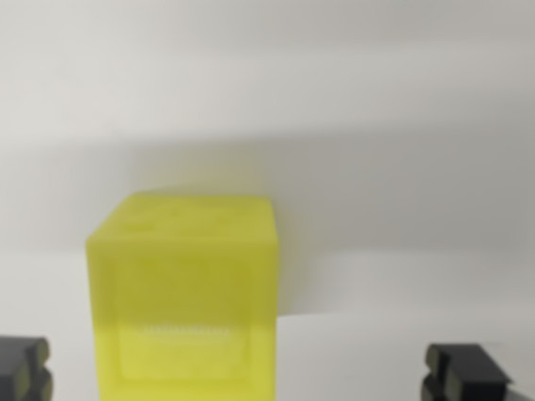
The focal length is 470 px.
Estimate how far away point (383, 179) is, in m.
0.18
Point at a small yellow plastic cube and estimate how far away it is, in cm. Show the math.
Position in the image: (182, 267)
Endpoints: (91, 300), (275, 300)
Size in pixels = 275 - 91 = 184 px
True size: about 5.5 cm
Depth = focal length * true size / size in pixels = 470 * 5.5 / 184 = 14.0 cm
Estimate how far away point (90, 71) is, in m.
0.17
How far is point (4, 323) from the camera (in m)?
0.20
